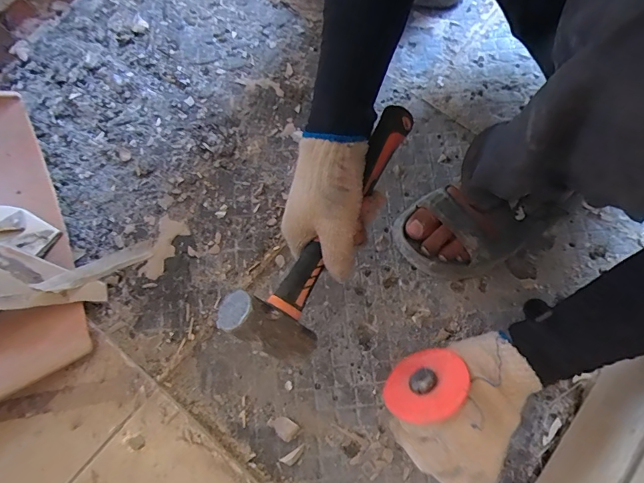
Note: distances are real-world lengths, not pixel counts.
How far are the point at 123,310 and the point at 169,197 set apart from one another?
0.15 metres

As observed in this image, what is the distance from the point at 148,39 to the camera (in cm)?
57.5

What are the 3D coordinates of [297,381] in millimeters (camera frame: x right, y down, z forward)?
(-28, 162, 451)

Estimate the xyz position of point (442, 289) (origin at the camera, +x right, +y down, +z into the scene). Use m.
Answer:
(0.148, 0.060, 0.482)

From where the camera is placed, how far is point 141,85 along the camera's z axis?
55.4 centimetres

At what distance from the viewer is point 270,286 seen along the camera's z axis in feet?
1.58

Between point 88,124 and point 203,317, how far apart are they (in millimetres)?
314

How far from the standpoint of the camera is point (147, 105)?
0.55 metres

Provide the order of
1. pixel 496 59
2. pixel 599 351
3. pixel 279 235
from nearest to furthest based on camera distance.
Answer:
pixel 599 351 < pixel 279 235 < pixel 496 59

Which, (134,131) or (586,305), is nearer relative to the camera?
(586,305)

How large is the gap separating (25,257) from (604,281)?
580 millimetres

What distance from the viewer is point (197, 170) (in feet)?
1.71

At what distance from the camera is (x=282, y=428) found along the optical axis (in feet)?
1.42

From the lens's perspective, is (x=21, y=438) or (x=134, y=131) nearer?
(x=21, y=438)

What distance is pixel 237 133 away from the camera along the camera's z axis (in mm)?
534

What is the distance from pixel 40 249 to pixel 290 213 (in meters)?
0.32

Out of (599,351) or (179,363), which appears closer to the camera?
(599,351)

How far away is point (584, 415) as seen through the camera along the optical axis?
1.382 ft

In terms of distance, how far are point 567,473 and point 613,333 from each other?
0.16 m

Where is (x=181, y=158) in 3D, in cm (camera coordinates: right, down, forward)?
(-18.8, -11.1, 52.6)

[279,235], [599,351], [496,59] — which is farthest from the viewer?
[496,59]

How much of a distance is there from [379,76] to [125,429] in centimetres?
45.5

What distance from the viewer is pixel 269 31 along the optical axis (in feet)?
1.92
